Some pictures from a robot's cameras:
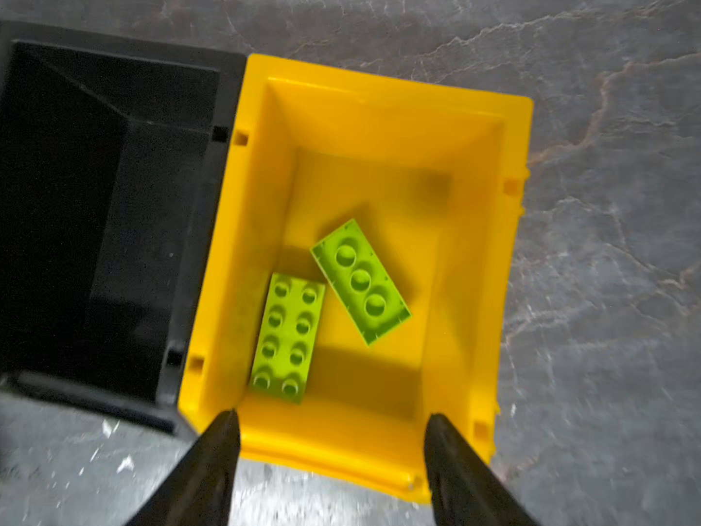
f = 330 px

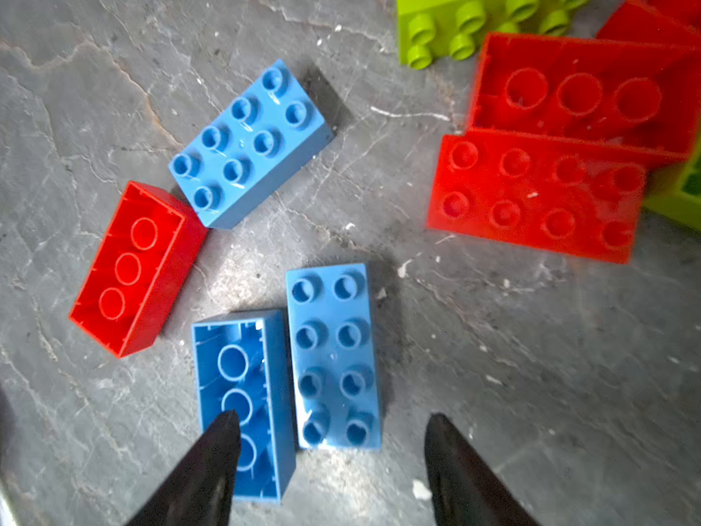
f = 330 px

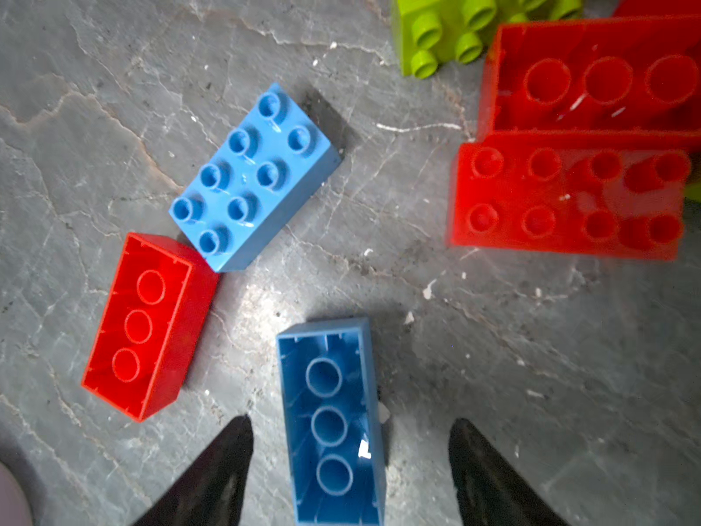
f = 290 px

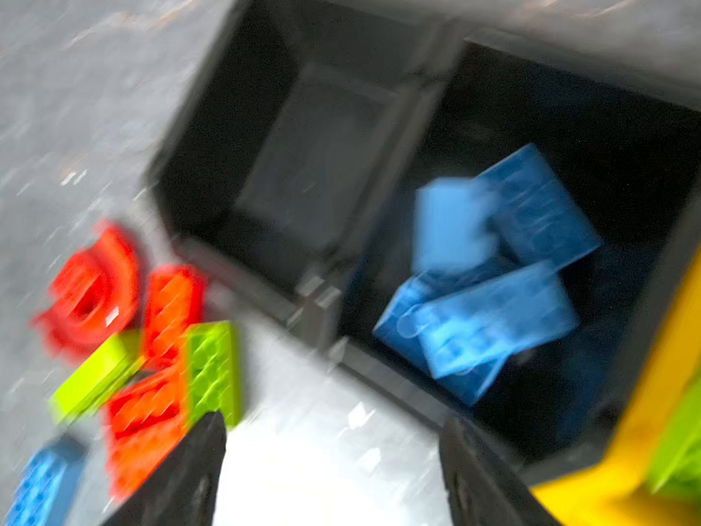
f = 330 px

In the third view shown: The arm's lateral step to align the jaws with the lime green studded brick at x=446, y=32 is 3.3 centimeters right.
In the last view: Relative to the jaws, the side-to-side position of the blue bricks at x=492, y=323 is 7.9 centimeters right.
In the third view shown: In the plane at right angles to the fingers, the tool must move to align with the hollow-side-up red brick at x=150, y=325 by 7.9 centimeters left and 1.4 centimeters up.
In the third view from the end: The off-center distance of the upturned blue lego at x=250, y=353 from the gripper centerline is 3.2 centimeters left.
